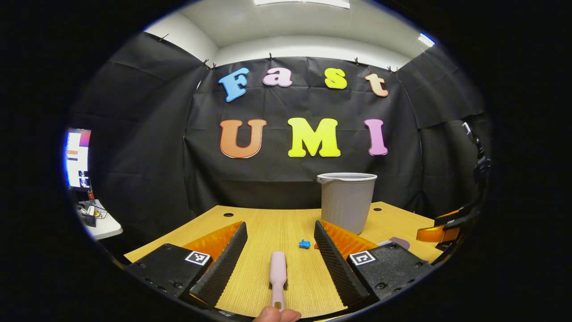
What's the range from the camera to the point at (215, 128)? 86.0cm
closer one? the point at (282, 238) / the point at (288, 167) The point at (282, 238)
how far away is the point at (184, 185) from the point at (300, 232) 80.0cm
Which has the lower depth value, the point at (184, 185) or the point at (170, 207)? The point at (170, 207)
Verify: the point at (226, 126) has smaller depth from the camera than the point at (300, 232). No
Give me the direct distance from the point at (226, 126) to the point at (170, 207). 70.7cm
